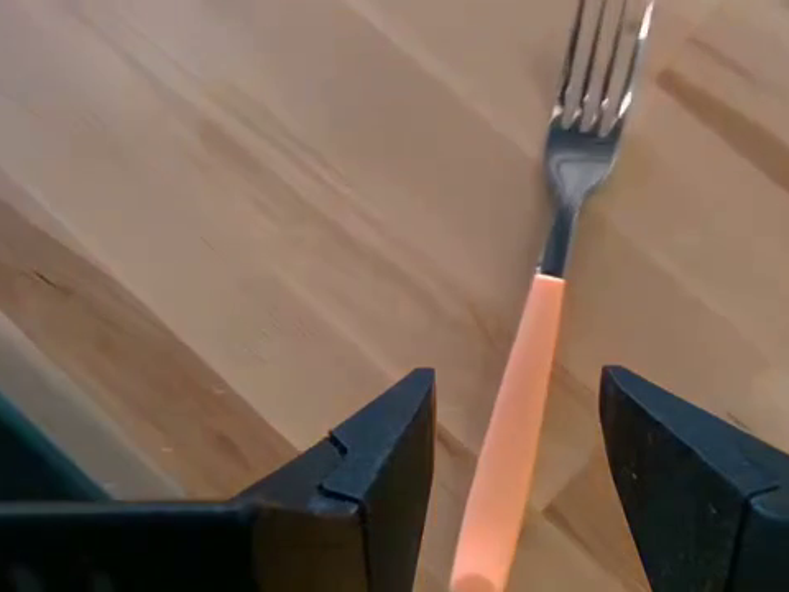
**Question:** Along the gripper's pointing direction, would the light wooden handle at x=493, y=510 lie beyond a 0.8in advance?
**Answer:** yes

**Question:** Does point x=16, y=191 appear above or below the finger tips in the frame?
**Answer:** Point x=16, y=191 appears above the finger tips in the frame.

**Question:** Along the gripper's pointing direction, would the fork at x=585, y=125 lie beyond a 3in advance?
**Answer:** yes

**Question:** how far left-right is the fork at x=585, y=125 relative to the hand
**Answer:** 1.1in to the right, approximately.

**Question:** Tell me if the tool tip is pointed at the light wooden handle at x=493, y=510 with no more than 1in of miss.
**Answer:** no

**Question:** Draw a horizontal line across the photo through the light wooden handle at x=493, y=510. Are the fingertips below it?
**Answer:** No.

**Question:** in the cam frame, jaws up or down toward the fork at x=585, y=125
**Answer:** Up in the wrist-cam view.

